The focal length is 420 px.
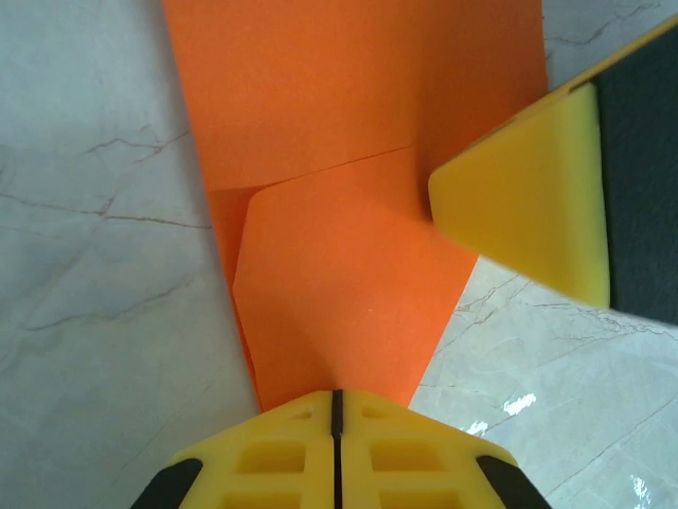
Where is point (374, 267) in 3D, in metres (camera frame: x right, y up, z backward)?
(0.009, -0.003, -0.093)

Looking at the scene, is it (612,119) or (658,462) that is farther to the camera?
(658,462)

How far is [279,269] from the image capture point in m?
0.08

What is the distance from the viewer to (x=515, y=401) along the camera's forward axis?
4.93 inches

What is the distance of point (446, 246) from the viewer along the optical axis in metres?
0.10

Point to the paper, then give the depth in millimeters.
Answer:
(350,212), 89 millimeters

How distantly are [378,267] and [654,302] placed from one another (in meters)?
0.05

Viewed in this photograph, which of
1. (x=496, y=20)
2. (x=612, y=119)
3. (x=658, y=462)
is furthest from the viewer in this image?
(x=658, y=462)

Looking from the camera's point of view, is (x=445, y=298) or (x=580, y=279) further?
(x=445, y=298)

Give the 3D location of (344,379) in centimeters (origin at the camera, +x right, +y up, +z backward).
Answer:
(0.3, -2.8, -9.4)

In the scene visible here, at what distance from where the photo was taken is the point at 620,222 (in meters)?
0.06

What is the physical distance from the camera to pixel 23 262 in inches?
2.53

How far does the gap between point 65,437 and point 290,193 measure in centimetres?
5.8

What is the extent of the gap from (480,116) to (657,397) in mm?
147

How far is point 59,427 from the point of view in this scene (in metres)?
0.07

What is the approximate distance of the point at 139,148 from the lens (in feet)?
0.23

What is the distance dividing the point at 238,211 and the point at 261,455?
0.04m

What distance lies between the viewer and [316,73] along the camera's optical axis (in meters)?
0.08
